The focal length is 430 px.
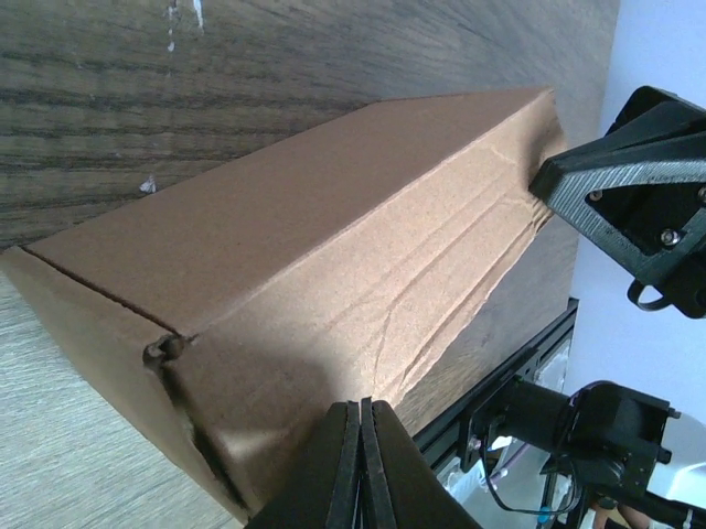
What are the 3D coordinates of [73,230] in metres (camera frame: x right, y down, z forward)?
(-0.085, -0.011, 0.129)

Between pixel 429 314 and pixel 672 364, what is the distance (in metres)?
0.707

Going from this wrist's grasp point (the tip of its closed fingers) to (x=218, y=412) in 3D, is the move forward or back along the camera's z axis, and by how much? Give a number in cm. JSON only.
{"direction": "back", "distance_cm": 2.1}

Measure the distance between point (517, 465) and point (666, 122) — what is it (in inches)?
22.24

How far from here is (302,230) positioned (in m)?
0.096

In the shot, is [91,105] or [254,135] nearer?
[91,105]

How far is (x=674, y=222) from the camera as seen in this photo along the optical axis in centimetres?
17.6

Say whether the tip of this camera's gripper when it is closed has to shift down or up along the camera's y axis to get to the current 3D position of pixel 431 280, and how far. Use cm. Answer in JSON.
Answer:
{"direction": "up", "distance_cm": 3.1}

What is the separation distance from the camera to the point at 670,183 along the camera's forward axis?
0.178 m

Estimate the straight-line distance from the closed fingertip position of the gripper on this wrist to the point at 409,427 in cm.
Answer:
25.8

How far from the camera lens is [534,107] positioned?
16.4 cm

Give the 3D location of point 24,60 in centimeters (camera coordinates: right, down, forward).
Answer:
(-9.0, -5.6, 11.6)

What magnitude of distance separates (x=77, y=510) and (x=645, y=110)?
0.931 feet

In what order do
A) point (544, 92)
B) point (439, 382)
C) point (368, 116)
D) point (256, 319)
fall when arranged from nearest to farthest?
point (256, 319)
point (544, 92)
point (368, 116)
point (439, 382)

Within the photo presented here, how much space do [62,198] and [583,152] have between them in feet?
0.589

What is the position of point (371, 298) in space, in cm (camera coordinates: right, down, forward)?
(0.3, 0.7, 10.1)

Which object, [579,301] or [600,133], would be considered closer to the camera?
[600,133]

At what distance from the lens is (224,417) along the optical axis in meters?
0.074

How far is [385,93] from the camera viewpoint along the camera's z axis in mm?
235

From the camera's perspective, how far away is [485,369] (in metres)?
0.442

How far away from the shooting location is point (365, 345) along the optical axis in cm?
10.0

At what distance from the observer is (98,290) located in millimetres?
89

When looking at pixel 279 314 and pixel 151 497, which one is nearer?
pixel 279 314

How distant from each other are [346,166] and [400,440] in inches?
3.41

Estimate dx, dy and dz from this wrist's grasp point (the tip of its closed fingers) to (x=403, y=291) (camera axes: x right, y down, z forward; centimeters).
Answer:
(1.1, -2.9, 1.5)

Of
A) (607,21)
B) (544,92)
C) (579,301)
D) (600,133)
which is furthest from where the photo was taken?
(579,301)

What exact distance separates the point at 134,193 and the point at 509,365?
446 millimetres
